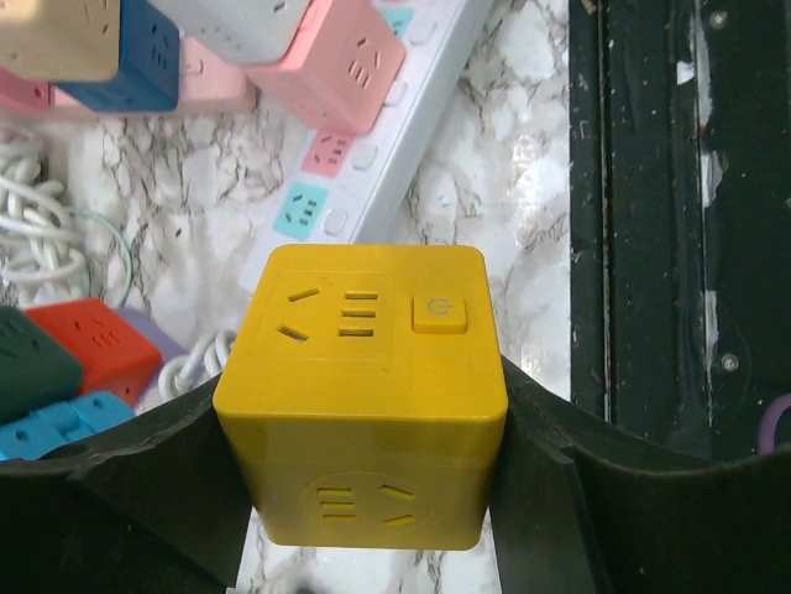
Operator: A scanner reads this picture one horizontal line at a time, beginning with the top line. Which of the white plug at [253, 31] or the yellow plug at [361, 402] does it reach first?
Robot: the white plug
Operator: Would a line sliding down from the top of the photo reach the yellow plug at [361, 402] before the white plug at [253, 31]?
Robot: no
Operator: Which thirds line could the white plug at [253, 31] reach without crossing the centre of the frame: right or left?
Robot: left
